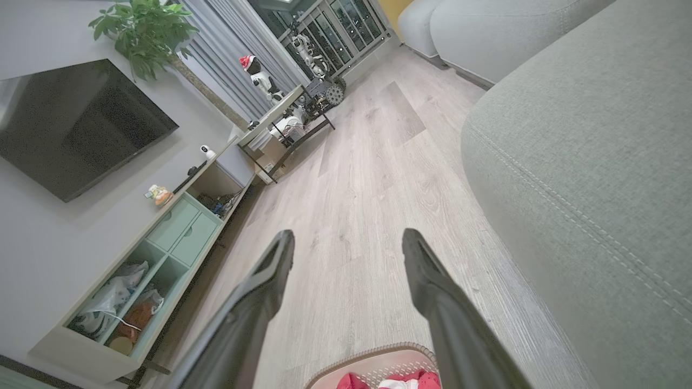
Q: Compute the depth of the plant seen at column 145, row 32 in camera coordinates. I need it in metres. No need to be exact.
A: 2.68 m
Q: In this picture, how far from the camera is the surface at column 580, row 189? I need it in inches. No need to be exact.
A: 9 in
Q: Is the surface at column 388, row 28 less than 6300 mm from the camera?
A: yes
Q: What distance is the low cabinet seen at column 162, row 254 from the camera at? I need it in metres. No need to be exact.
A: 1.50 m
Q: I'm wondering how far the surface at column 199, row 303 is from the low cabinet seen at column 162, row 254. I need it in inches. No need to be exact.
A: 15 in
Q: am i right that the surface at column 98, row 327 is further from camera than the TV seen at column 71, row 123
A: no
